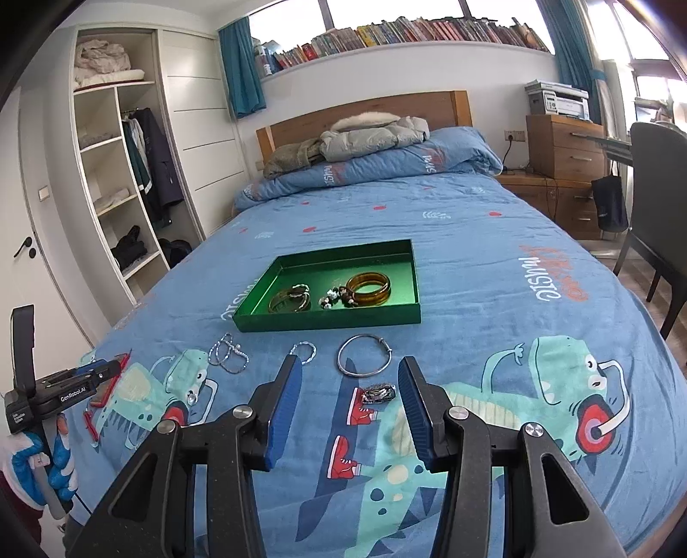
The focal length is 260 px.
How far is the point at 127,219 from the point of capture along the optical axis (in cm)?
113.6

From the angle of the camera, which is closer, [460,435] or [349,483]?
[460,435]

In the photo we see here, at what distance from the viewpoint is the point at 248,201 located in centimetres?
146.1

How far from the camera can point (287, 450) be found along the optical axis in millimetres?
240

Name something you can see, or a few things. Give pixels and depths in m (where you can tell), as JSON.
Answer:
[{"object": "green tray", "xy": [326, 322], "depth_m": 0.380}, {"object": "chair", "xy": [657, 180]}, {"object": "twisted silver bangle", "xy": [304, 352]}, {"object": "bead necklace", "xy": [228, 354]}, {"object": "plain silver hoop", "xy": [364, 355]}, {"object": "small silver ring", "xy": [191, 397]}]

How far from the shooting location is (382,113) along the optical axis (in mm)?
1330

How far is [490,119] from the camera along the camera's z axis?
54.03 inches

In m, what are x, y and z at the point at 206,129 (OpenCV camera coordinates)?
(-1.034, -1.181, 1.438)

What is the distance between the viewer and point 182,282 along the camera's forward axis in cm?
70.9

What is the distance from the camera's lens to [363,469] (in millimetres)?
211

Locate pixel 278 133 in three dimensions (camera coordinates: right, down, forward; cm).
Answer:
(-53.6, -120.2, 169.0)

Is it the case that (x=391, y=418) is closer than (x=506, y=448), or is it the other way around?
(x=506, y=448)

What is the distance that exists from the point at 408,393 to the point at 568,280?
1.479 ft

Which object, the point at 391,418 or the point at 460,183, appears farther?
the point at 460,183

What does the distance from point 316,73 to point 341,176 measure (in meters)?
0.993

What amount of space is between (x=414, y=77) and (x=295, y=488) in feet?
6.786

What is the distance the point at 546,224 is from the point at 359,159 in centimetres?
102.5

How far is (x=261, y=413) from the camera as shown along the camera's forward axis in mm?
77
